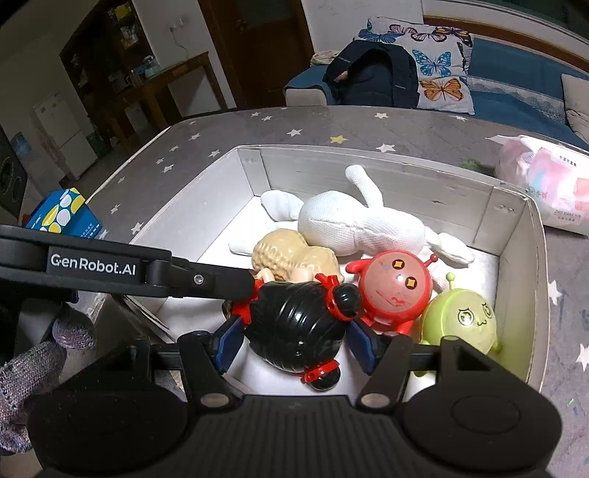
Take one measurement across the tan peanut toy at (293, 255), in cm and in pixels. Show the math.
True size ~ 6.2 cm
Endpoints: (251, 255), (335, 255)
Size in pixels = 335 - 251 = 84 px
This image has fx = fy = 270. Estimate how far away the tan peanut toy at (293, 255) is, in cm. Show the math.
Depth = focal length * true size / size in pixels = 270 * 6.2 / 84 = 19.9 cm
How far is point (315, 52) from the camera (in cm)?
155.3
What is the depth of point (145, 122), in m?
3.248
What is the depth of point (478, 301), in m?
0.125
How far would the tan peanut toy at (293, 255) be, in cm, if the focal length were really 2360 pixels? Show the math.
Depth = focal length * true size / size in pixels = 2360 * 6.2 / 84 = 174.2 cm
